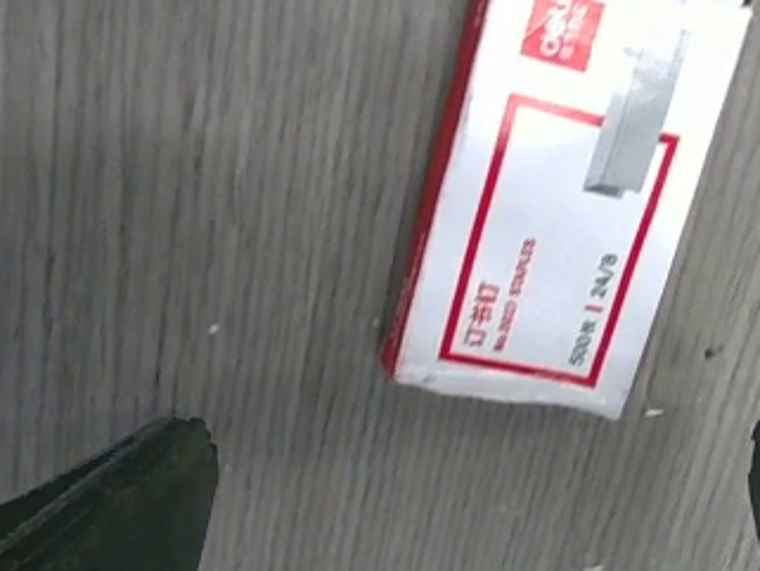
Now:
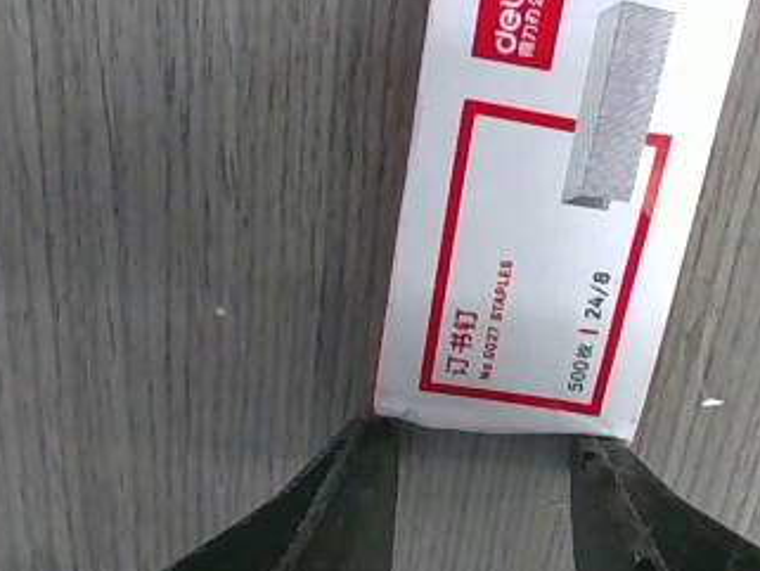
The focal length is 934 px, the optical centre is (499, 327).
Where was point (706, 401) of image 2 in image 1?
[649, 411]
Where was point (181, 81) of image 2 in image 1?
[199, 110]
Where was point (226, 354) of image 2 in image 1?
[215, 370]
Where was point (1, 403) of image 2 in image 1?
out of view
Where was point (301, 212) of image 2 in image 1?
[301, 235]
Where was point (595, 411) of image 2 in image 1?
moved
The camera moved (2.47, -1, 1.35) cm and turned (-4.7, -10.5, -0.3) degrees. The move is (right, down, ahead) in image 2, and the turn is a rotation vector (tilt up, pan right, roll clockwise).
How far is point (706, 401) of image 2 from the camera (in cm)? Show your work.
Same point in image 1: (649, 411)
Lens distortion: small
Corrected for the turn = (649, 411) rotated by (4.7, 10.5, 0.3) degrees = (831, 337)
Parallax in x = 831 − 706 = 125 px
Pixels from centre = 831 − 499 = 332 px
Depth = (focal length × move right − pixels from centre × move ahead) / parallax = (934 × 2.47 − 332 × 1.35) / 125 = (2306.98 − 448.2) / 125 = 1858.78 / 125 = 14.9 cm
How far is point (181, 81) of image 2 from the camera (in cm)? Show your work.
Same point in image 1: (199, 110)
Lens distortion: small
Corrected for the turn = (199, 110) rotated by (4.7, 10.5, 0.3) degrees = (376, 37)
Parallax in x = 376 − 181 = 195 px
Pixels from centre = 376 − 499 = -123 px
Depth = (focal length × move right − pixels from centre × move ahead) / parallax = (934 × 2.47 − (-123) × 1.35) / 195 = (2306.98 − (-166.05)) / 195 = 2473.03 / 195 = 12.7 cm
